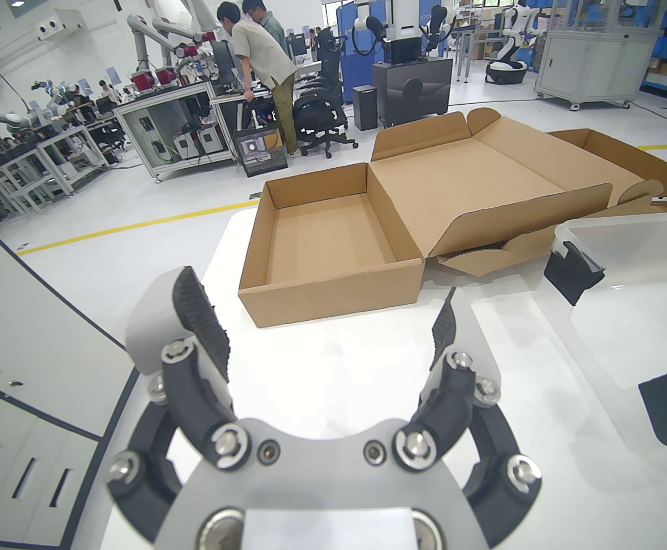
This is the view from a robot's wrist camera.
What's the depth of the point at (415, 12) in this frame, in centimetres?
256.9
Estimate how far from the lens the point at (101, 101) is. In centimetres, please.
362.4
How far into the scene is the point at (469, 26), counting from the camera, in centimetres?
391.7
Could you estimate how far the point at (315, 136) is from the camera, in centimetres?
289.1
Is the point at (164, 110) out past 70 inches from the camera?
yep
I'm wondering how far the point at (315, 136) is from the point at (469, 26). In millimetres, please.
3903
